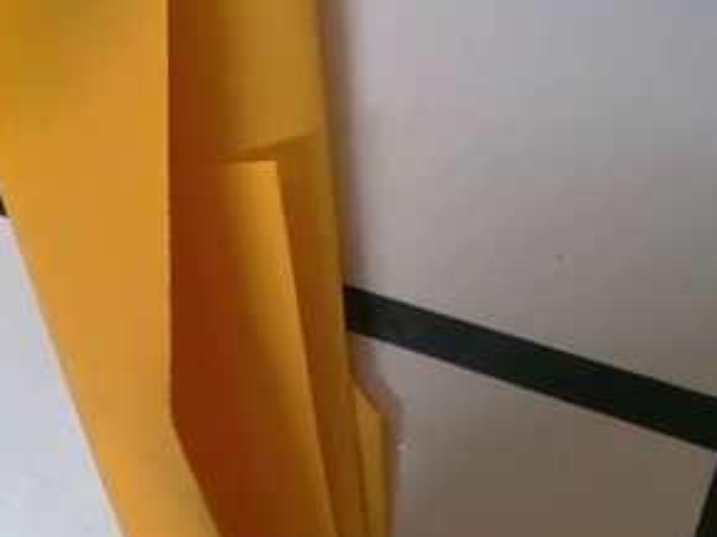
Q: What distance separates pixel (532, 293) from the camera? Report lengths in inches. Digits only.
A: 3.2
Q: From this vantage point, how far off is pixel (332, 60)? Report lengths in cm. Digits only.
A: 8.7
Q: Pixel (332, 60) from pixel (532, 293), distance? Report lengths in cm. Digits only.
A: 2.7
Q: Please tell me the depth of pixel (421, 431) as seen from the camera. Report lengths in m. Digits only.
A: 0.087
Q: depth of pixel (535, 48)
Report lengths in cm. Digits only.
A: 7.9
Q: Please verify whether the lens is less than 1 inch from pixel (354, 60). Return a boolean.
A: false
